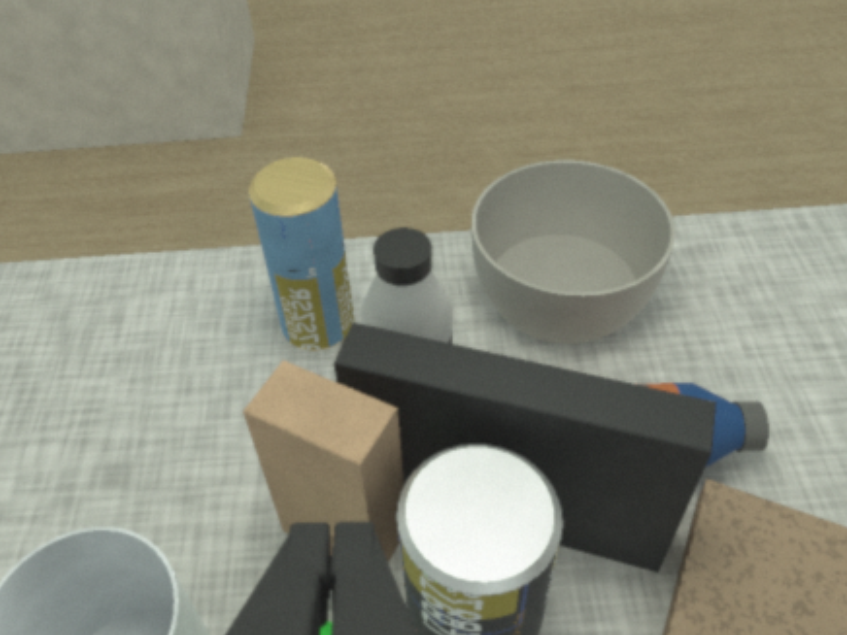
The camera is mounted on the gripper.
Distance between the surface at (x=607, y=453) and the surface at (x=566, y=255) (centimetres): 25.7 centimeters
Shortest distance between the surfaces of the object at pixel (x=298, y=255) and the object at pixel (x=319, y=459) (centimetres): 10.4 centimeters
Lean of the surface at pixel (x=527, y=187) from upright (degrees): 4°
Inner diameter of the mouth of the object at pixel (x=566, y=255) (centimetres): 12.9 centimeters
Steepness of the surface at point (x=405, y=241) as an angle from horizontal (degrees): 0°
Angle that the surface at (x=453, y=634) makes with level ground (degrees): 90°
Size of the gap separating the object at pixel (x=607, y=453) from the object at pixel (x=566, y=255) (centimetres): 10.5 centimeters
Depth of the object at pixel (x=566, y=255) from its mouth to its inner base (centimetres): 6.0 centimeters
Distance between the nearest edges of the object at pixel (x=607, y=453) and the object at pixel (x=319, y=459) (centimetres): 0.9 centimeters
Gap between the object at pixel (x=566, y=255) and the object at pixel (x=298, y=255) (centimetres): 8.7 centimeters
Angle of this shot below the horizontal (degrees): 49°
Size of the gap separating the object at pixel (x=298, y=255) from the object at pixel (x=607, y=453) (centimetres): 8.8 centimeters
